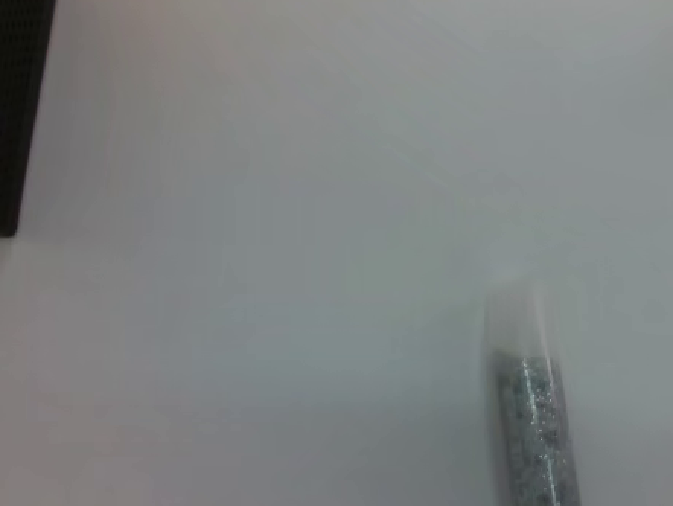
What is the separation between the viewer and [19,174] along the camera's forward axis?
0.221m

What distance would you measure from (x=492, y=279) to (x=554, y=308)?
0.016 metres

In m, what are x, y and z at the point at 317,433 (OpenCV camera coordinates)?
(-0.004, 0.041, 0.208)

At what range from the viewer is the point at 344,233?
0.715ft

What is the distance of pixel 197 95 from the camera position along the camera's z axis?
0.747 feet

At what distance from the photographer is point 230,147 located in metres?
0.224

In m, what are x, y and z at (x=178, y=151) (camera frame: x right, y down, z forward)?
(-0.038, -0.024, 0.225)

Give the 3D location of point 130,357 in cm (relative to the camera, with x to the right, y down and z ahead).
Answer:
(-4.7, 2.4, 21.4)

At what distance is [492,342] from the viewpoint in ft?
0.689

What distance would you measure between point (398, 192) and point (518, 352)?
47 millimetres

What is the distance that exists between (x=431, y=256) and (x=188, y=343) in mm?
60

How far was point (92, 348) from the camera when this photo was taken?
8.48 inches

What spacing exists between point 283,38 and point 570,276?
0.090 meters

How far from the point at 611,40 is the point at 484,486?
0.365ft

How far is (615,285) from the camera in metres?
0.212

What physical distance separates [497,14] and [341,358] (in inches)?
3.65

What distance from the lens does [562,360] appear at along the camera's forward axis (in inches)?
8.23

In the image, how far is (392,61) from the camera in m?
0.227
